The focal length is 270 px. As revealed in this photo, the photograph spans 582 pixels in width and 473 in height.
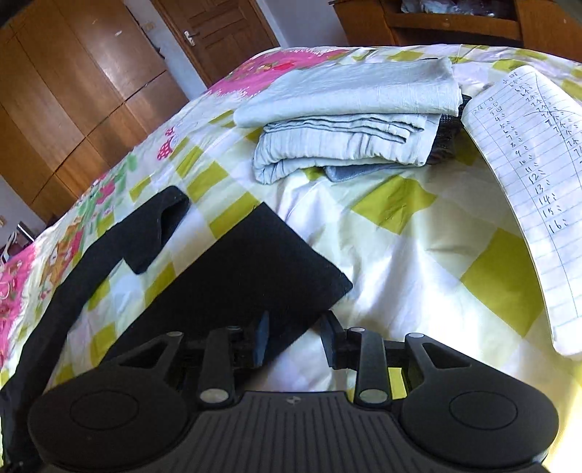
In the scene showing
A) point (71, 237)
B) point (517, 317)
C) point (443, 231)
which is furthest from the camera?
point (71, 237)

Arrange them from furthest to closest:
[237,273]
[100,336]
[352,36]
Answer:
1. [352,36]
2. [100,336]
3. [237,273]

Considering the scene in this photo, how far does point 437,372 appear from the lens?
60 millimetres

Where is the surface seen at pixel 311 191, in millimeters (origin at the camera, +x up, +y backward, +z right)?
(57, -255, 18)

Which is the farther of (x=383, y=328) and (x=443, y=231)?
(x=443, y=231)

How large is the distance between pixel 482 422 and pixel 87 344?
395mm

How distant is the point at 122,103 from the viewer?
1607 millimetres

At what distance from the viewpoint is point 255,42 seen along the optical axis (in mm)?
2240

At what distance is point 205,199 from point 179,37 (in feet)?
8.998

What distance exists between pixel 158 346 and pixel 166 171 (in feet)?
1.560

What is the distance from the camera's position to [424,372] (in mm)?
62

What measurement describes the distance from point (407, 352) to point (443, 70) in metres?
0.228

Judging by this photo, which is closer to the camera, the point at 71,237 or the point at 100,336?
the point at 100,336

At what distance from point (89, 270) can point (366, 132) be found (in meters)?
0.415

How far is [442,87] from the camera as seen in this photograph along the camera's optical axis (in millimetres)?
143

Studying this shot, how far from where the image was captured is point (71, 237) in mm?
637

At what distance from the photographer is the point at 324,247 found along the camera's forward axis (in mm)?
211

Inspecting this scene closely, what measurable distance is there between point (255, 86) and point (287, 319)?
0.647 metres

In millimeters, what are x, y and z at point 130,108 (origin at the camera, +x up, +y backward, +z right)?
(1144, -1669, -1298)

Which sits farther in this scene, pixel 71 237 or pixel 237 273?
pixel 71 237

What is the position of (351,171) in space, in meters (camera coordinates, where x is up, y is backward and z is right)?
(0.076, -0.247, 0.056)

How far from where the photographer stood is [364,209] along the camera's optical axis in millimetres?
221

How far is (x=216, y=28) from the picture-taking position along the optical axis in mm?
1967
